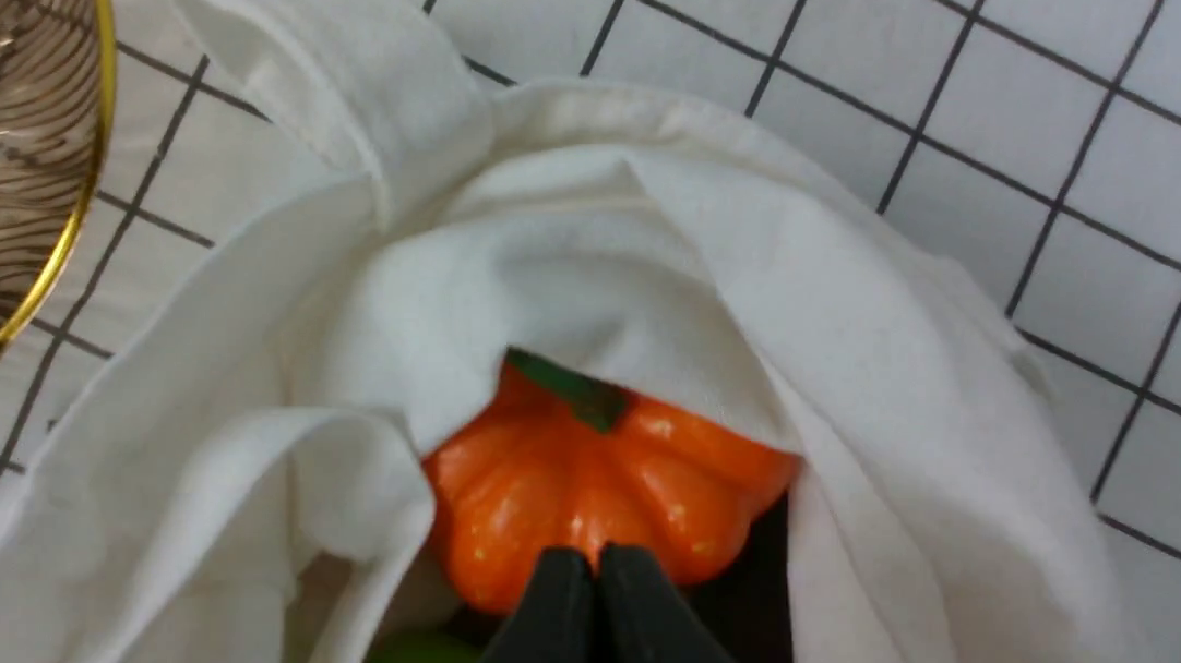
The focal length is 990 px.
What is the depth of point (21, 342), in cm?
25.9
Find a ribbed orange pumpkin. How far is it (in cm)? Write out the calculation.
Pixel: (582, 466)
Endpoints: (431, 456), (728, 564)
Size in pixels = sqrt((728 - 431)**2 + (564 - 456)**2) = 316 px
Physical size ~ 6.5 cm
Distance from the camera = focal length * physical size / size in pixels = 990 * 6.5 / 316 = 20.4 cm
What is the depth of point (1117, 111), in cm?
30.3
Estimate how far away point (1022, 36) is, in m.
0.30
